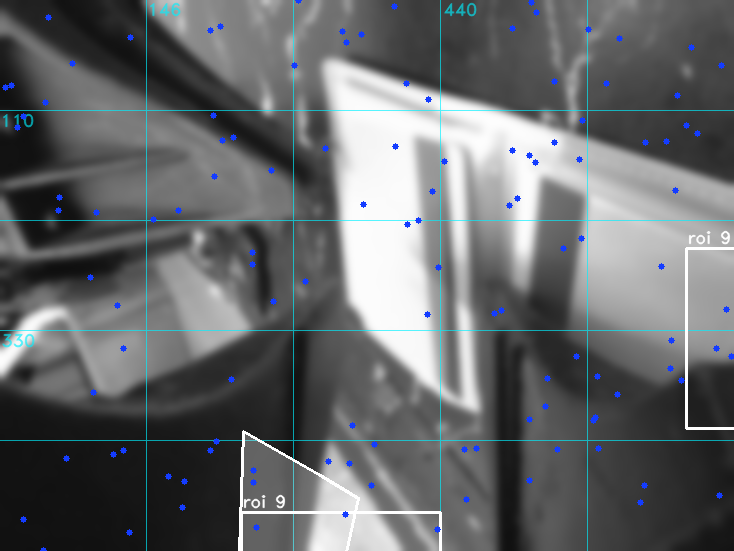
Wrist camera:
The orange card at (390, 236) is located 1.4 inches from the end effector's fingertips.
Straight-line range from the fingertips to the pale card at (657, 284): 2.7 inches.
